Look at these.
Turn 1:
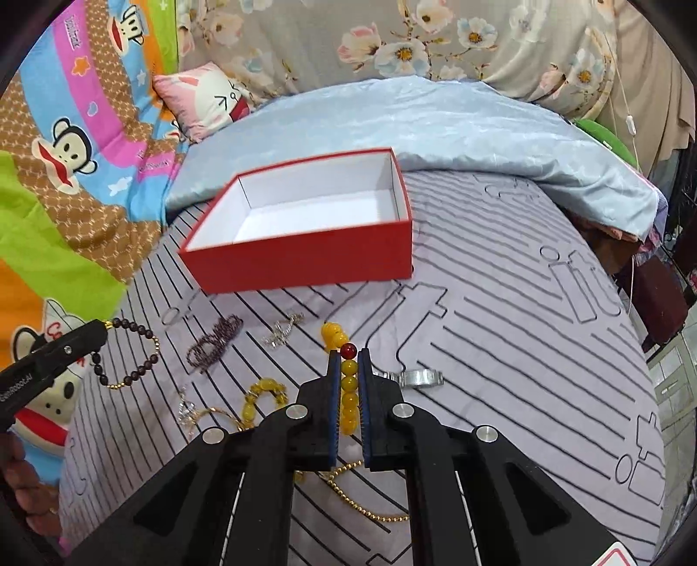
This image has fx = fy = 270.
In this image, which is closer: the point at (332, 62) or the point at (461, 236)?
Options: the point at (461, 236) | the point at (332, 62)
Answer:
the point at (461, 236)
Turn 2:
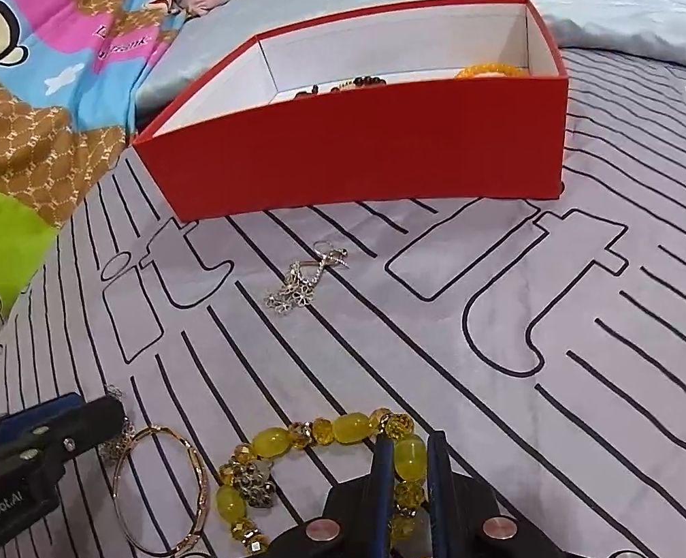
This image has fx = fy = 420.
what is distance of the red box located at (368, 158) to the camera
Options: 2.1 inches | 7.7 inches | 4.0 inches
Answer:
7.7 inches
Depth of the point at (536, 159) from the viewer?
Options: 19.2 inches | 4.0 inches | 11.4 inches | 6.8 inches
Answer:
6.8 inches
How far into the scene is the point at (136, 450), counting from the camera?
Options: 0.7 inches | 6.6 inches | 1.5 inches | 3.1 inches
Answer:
6.6 inches
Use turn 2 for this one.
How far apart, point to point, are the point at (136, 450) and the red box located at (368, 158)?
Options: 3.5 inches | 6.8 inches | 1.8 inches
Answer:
6.8 inches
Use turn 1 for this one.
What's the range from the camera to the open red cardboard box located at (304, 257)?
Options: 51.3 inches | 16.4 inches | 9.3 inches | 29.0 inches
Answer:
9.3 inches
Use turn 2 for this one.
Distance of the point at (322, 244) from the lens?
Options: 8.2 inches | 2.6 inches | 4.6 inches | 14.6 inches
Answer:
8.2 inches
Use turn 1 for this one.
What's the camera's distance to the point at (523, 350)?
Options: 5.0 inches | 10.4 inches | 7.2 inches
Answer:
7.2 inches
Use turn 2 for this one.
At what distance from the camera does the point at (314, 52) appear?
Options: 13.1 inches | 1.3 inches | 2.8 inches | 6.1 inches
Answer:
13.1 inches
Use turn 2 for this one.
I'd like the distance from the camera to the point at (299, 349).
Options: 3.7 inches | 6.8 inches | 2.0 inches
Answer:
6.8 inches
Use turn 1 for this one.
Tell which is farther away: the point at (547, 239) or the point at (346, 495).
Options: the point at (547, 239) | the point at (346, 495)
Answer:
the point at (547, 239)
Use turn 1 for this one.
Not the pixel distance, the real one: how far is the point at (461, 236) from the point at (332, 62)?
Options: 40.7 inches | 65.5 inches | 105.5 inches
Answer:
40.7 inches
